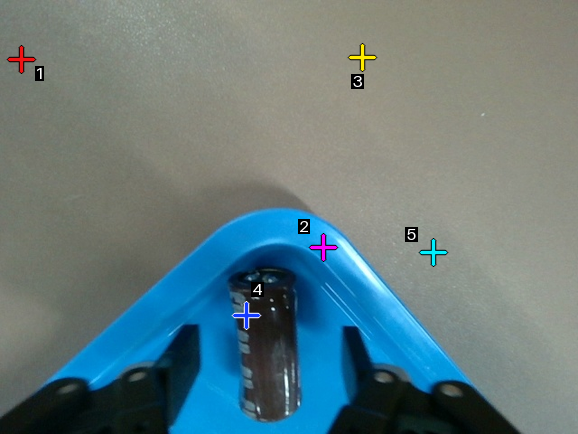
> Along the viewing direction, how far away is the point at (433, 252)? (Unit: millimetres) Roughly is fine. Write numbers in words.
one hundred seventy-one millimetres
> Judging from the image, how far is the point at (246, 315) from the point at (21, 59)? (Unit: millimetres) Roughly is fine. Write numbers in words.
one hundred forty millimetres
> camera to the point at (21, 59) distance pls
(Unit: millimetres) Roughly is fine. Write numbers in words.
one hundred forty-four millimetres
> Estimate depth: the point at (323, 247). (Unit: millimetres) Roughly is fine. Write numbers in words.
one hundred thirty-four millimetres
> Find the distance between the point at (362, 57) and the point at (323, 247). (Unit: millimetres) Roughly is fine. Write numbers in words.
eighty-five millimetres
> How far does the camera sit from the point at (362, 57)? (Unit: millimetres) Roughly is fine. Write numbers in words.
one hundred fifty-two millimetres
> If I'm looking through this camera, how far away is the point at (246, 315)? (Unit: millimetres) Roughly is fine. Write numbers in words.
one hundred thirty-seven millimetres
